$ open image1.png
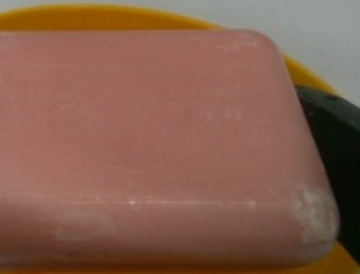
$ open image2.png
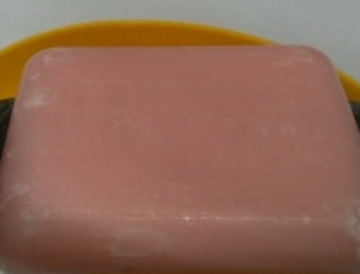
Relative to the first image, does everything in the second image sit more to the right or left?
Right.
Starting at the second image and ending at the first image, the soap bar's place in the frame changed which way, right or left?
Left.
